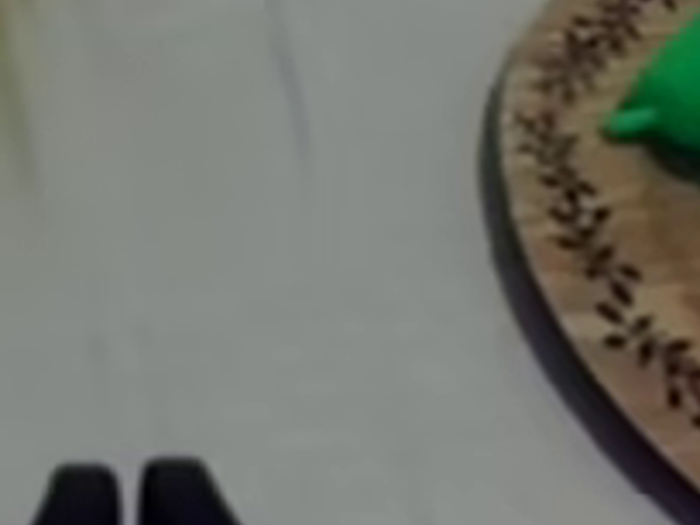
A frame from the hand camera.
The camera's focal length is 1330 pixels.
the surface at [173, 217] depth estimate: 40.2 cm
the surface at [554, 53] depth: 45.9 cm
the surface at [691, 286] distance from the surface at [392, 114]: 11.7 cm
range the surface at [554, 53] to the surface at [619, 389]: 14.6 cm
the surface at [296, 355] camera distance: 37.1 cm
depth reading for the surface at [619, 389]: 36.0 cm
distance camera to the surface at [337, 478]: 34.4 cm
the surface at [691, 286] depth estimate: 39.8 cm
